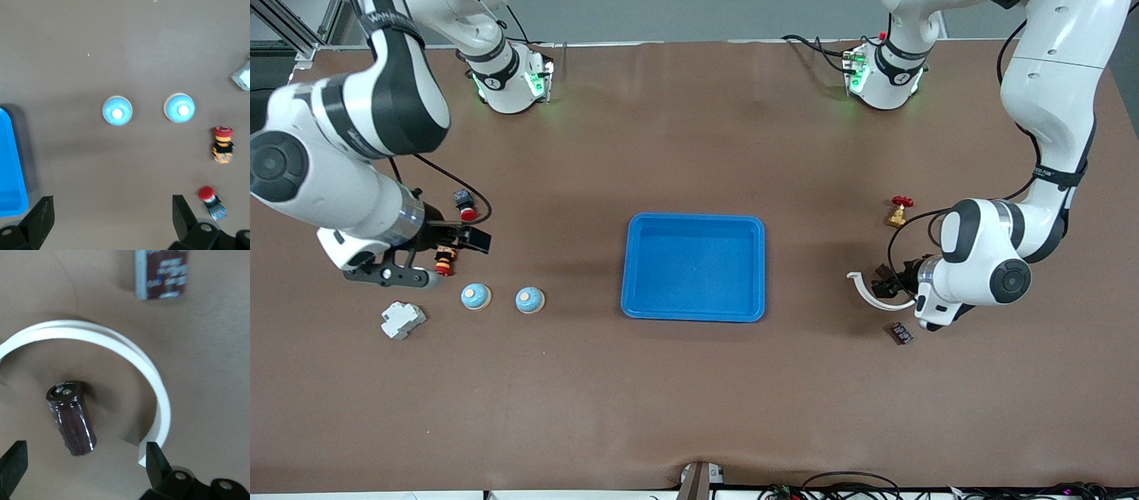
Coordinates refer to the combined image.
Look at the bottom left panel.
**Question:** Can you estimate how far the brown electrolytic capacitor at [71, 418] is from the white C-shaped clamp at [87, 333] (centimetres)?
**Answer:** Estimated: 7.1 cm.

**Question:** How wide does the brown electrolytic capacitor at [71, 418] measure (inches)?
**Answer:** 1.1 in, roughly.

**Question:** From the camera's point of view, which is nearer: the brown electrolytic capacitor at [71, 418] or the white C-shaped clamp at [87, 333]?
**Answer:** The white C-shaped clamp is nearer.

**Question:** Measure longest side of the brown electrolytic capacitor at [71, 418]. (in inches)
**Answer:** I'd say 2.6 in.

